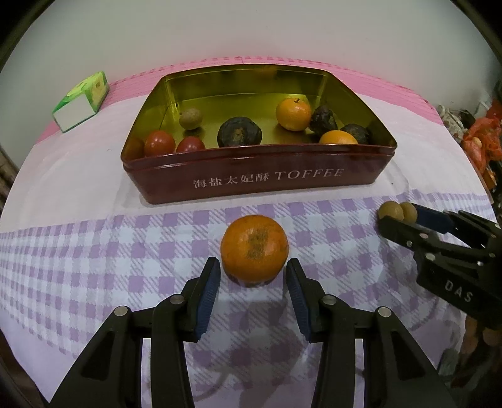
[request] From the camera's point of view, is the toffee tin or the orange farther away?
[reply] The toffee tin
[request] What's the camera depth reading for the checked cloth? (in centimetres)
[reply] 12.1 centimeters
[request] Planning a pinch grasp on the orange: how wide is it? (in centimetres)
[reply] 4.0 centimeters
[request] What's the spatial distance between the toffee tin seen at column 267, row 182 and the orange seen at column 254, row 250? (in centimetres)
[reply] 6.4 centimeters
